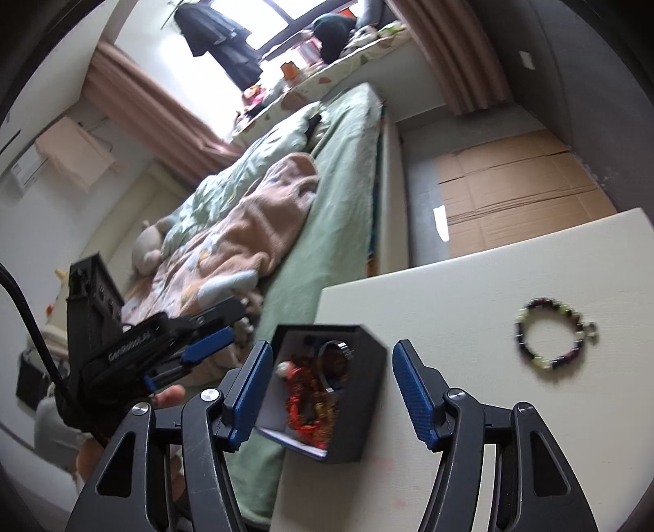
Would you say pixel [457, 133] sits under 20 inches away from the camera? (yes/no) -> no
Is pixel [384, 417] further away from the camera than pixel [324, 314]? (yes/no) -> no
How far away from the viewer does pixel [420, 398] sit in inches? Just the number. -> 3.1
Is it pixel [260, 143] or pixel [455, 287] that's farther from the camera? -> pixel [260, 143]
Find the distance between pixel [324, 314] and pixel [260, 143]. (in inches) Just the number. -> 31.9
